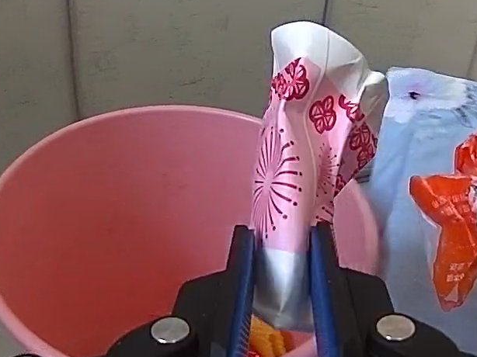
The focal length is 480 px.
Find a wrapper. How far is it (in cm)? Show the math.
Location: (327, 102)
Edge pixels: (295, 330), (334, 32)
Apparent size = √((334 - 295)² + (330 - 32)²) = 301 px
Real size ≈ 8.2 cm
Distance from the camera = focal length × real size / apparent size = 480 × 8.2 / 301 = 13.1 cm
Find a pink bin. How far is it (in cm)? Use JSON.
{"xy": [120, 207], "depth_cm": 35.5}
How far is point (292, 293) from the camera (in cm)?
11.3
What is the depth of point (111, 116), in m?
0.33
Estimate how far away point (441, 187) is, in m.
0.16
